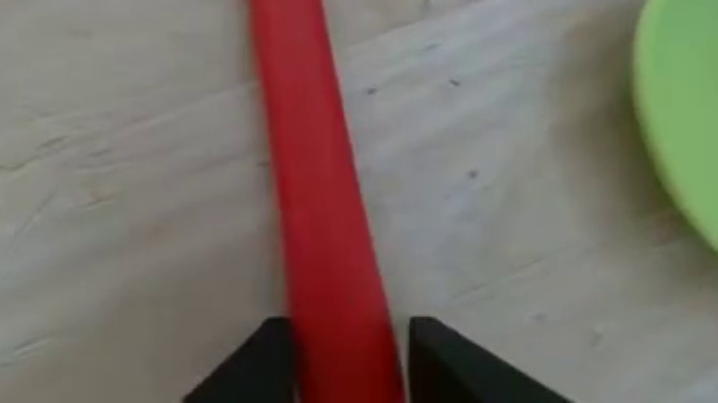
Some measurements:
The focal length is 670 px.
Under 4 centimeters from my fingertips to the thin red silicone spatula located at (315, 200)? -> yes
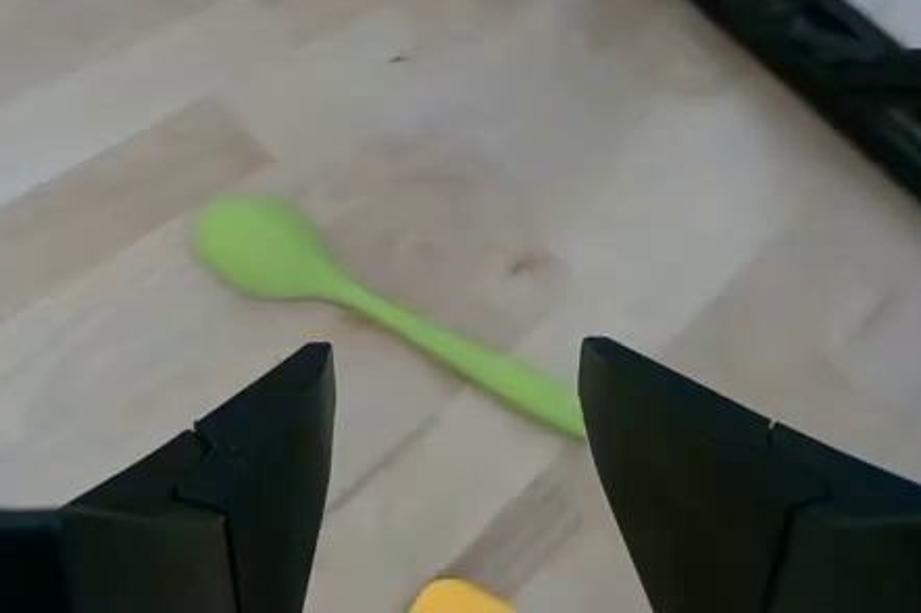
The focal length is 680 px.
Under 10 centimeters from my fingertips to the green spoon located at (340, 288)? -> no
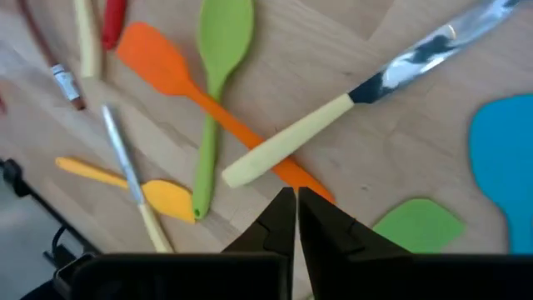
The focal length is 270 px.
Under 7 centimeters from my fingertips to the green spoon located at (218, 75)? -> no
